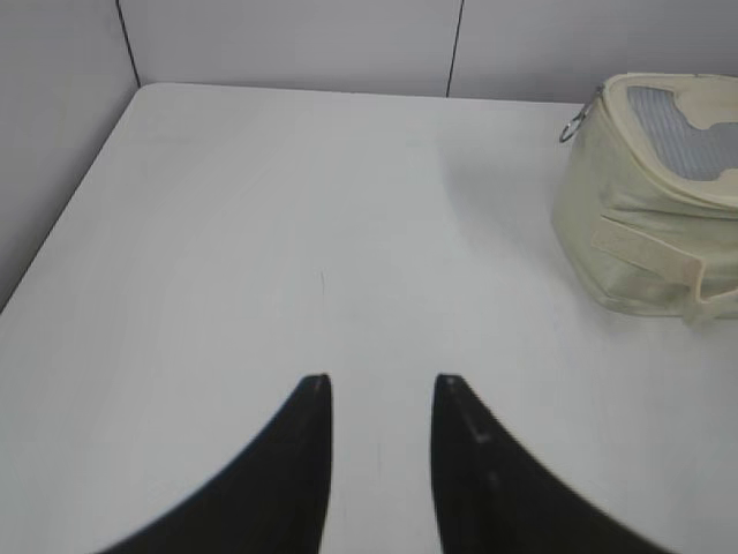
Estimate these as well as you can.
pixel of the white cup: Not in view
the bag seen at column 646, row 231 fingertip range: 38 cm
